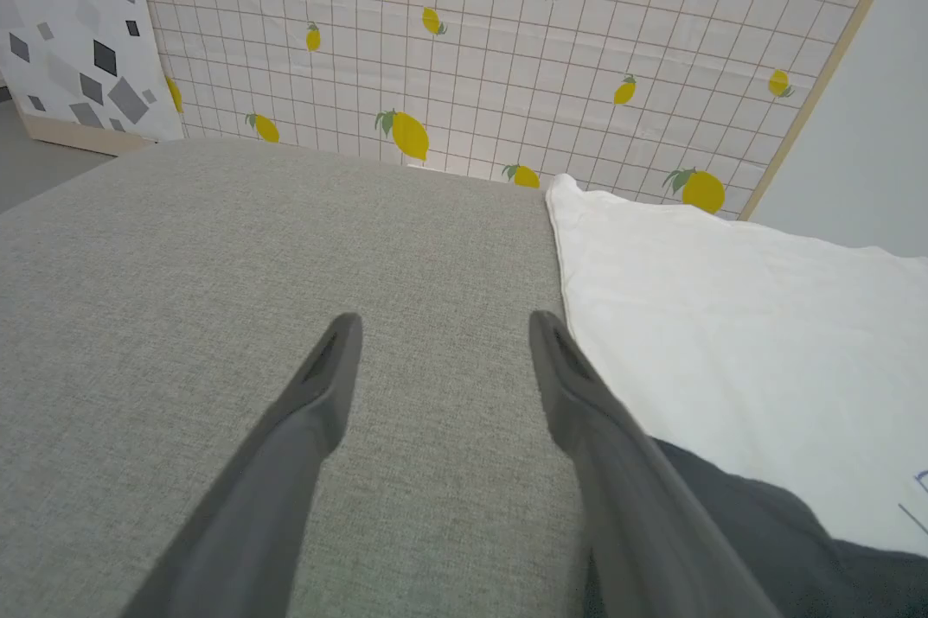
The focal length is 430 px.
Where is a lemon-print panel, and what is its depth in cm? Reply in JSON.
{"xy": [526, 87], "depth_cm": 73.0}
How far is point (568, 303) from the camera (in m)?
0.235
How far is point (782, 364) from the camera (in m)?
0.217
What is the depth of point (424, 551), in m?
0.138
